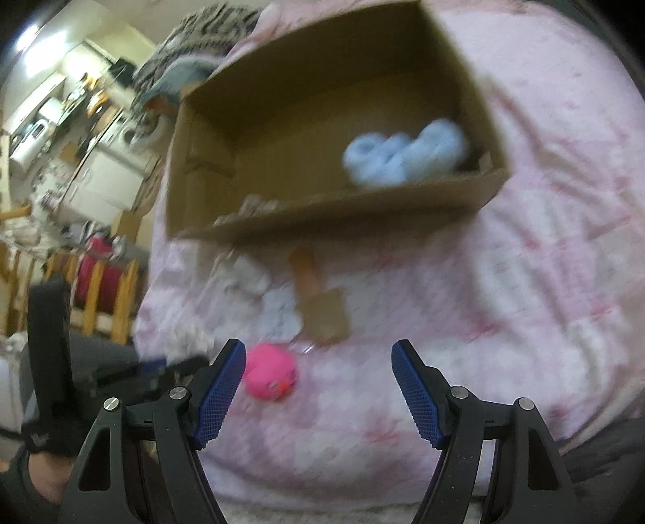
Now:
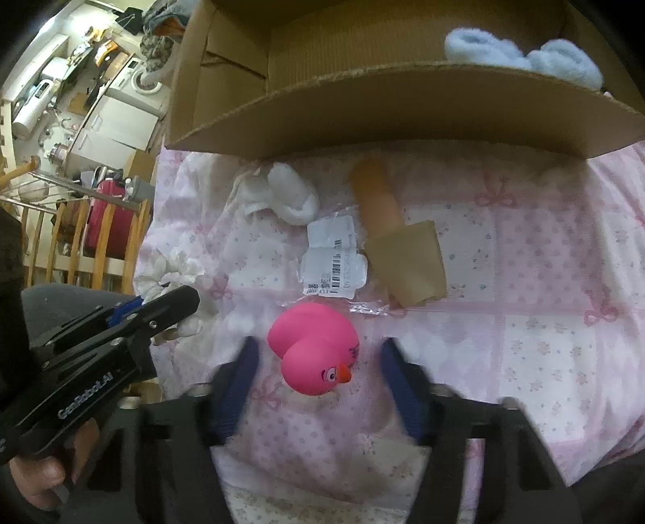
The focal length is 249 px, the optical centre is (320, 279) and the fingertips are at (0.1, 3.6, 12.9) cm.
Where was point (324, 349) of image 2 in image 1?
[271, 373]
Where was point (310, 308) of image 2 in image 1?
[262, 347]
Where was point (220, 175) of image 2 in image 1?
[204, 254]
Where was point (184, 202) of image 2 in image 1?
[176, 273]
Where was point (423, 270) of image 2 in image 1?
[330, 320]
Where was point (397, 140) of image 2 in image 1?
[321, 230]
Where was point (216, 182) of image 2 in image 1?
[201, 259]
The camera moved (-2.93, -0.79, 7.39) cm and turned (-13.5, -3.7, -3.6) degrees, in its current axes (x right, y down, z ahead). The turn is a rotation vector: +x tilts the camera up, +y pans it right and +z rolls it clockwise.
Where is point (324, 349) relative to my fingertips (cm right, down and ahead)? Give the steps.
In image 1: (271, 373)
Lens distortion: too large to triangulate
Depth by eye ≈ 10.8 cm
Right of the camera = (x - centre x) · depth / focal length = (324 - 320) · 10.8 / 249 = 0.2 cm
Down from the camera = (y - centre y) · depth / focal length = (349 - 279) · 10.8 / 249 = 3.0 cm
Offset = (right, down, depth) - fingertips = (0.2, 3.0, 10.8) - (0.1, 3.6, 12.9) = (0.1, -0.6, -2.1) cm
If I closed now, would that point be between the fingertips? maybe
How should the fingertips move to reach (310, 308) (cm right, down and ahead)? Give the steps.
In image 1: (262, 347)
Lens distortion: too large to triangulate
Depth by eye ≈ 12.3 cm
Right of the camera = (x - centre x) · depth / focal length = (310 - 320) · 12.3 / 249 = -0.5 cm
Down from the camera = (y - centre y) · depth / focal length = (308 - 279) · 12.3 / 249 = 1.4 cm
Offset = (right, down, depth) - fingertips = (-0.5, 1.4, 12.3) - (0.1, 3.6, 12.9) = (-0.6, -2.2, -0.6) cm
If I closed now, would that point be between the fingertips? no
